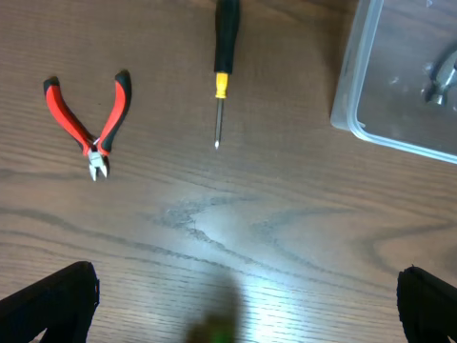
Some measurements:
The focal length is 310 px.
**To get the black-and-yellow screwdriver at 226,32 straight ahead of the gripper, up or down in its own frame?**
up

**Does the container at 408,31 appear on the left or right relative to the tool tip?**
right

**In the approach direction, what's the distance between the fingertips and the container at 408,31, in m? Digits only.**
0.268

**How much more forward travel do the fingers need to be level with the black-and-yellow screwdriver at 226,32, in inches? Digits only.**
10.1

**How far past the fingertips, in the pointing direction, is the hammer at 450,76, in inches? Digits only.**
10.0

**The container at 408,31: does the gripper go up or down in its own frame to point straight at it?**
up

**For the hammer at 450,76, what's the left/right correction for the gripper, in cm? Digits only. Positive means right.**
20.6

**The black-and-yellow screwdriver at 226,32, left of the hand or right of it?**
left

